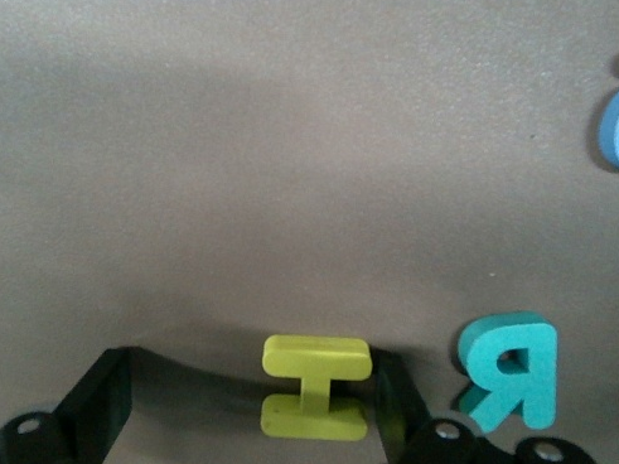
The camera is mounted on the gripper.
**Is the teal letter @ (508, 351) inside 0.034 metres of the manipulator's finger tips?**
no

